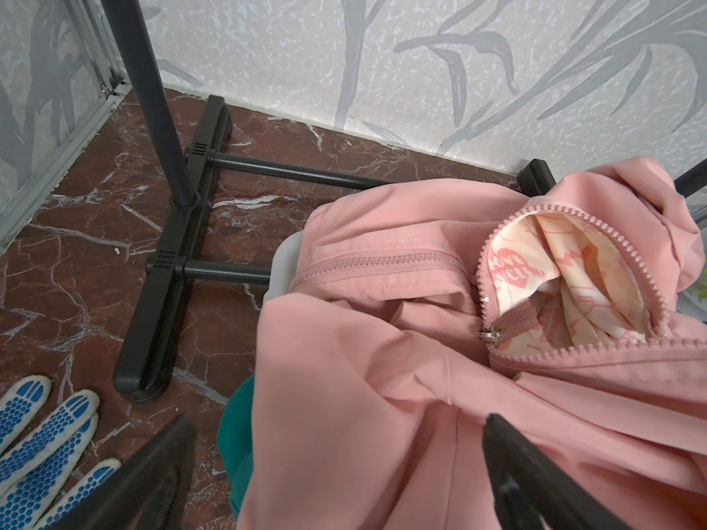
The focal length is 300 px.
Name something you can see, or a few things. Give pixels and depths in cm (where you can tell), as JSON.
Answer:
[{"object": "teal jacket", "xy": [236, 426]}, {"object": "blue-dotted glove", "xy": [2, 459], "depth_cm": 21.6}, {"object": "white container", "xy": [285, 256], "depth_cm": 23.8}]

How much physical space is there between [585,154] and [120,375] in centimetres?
77.6

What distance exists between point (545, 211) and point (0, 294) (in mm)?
477

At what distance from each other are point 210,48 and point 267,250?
33.3cm

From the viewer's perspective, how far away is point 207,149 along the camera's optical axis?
1.225 feet

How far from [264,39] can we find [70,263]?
1.262 ft

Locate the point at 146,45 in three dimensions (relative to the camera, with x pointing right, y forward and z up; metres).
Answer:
(-0.151, 0.210, 0.150)

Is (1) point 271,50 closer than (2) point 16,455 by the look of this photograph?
No

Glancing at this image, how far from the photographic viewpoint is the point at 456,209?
230 millimetres

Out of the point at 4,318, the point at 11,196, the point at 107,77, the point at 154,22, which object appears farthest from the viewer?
the point at 107,77

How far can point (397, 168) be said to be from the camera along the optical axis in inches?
20.06

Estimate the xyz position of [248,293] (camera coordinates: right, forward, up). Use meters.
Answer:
(-0.120, 0.336, -0.031)

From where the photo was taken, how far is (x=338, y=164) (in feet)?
1.573

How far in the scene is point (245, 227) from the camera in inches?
14.88

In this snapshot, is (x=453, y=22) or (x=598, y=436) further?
(x=453, y=22)

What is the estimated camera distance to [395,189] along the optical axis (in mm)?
235

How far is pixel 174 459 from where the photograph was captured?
0.268 feet

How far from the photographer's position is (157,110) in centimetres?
23.9
